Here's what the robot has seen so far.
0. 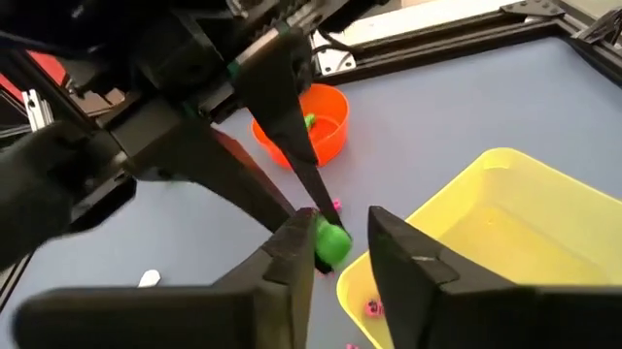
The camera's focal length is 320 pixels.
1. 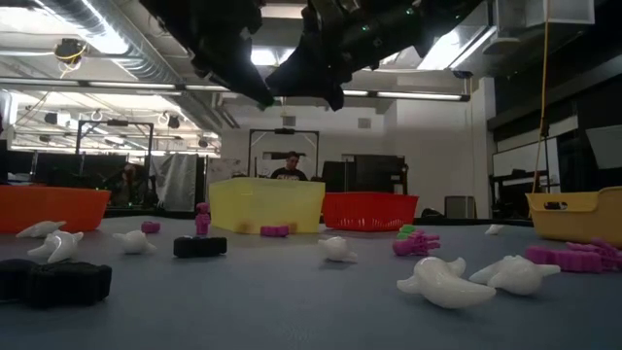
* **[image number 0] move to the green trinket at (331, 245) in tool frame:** left: 3 mm; down: 11 mm; forward: 7 mm
